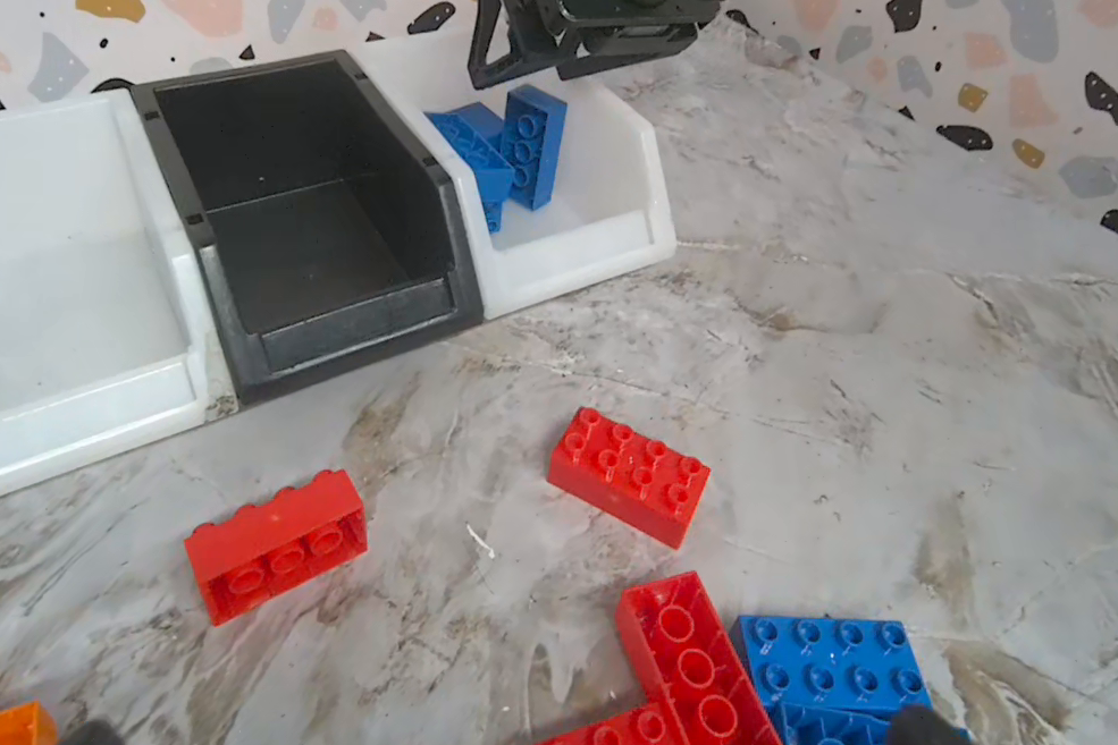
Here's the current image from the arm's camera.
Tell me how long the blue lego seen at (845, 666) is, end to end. It's 6.3cm long.
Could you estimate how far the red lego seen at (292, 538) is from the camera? Depth: 28.4cm.
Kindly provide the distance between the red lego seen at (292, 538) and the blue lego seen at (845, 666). It's about 20.8cm.
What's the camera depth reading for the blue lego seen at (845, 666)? 28.0cm.
